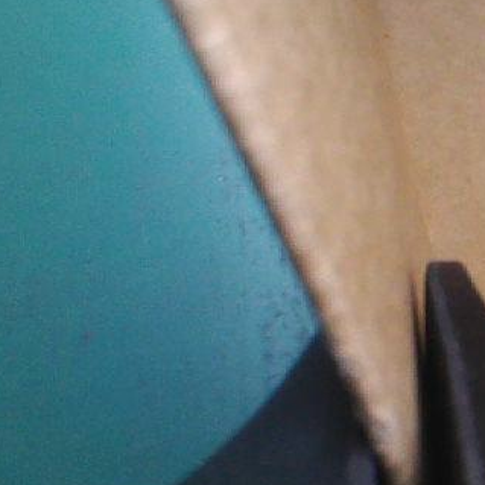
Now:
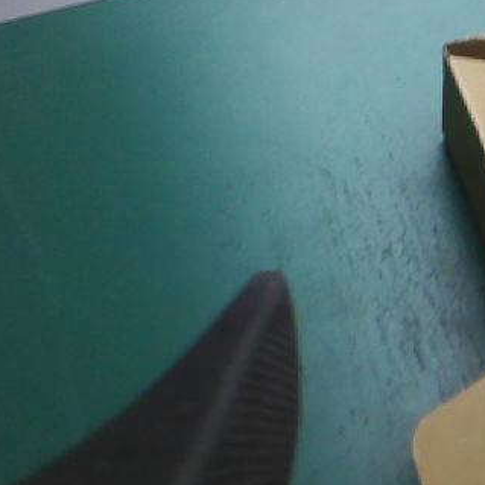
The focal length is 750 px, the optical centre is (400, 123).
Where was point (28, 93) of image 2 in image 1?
out of view
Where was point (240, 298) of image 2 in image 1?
on the gripper
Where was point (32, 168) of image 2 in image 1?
out of view
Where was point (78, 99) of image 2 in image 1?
out of view
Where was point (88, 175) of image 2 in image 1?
out of view
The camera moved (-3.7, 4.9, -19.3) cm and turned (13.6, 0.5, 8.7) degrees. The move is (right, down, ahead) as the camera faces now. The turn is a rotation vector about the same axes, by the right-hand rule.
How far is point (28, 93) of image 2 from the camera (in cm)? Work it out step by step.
Match in image 1: out of view, so can't triangulate
Depth by eye ≈ 64.0 cm
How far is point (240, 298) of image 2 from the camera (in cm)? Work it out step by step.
Match in image 1: it moves with the camera, so can't triangulate
Depth by eye ≈ 10.4 cm
